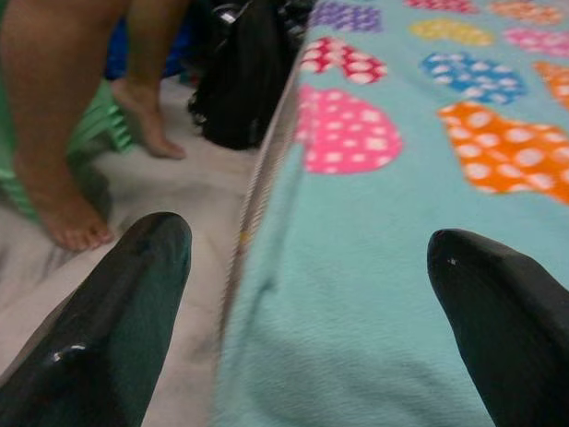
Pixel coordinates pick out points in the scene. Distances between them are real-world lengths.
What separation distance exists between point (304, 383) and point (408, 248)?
110 millimetres

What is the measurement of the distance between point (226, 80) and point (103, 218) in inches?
17.05

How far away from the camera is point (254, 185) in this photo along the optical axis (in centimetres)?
35.0

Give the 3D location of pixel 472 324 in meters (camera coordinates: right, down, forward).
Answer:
(0.041, 0.024, 0.080)

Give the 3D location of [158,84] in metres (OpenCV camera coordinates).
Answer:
(-0.303, -0.310, 0.898)

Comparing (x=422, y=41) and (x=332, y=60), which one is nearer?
(x=332, y=60)

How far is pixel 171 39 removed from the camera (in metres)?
0.842

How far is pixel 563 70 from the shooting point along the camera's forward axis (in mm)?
499

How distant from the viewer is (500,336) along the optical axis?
0.070 metres

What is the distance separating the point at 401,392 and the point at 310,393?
4.7 centimetres

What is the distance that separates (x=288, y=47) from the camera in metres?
0.895

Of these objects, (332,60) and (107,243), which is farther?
(107,243)

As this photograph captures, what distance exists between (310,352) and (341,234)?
3.35 inches

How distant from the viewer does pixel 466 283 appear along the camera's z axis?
0.082m

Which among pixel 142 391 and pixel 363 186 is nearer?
pixel 142 391

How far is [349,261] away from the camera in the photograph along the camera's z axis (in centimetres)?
23.5

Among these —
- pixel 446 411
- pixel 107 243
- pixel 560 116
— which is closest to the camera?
pixel 446 411

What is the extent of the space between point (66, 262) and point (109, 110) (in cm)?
37.5

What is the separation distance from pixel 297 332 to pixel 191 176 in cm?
78.6

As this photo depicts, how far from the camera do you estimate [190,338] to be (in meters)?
0.647

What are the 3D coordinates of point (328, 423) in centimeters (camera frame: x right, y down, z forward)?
(2.4, 11.4, 20.0)

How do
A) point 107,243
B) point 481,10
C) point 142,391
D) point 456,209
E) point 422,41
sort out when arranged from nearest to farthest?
point 142,391 < point 456,209 < point 422,41 < point 481,10 < point 107,243

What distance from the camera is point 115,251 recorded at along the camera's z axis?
0.076 meters
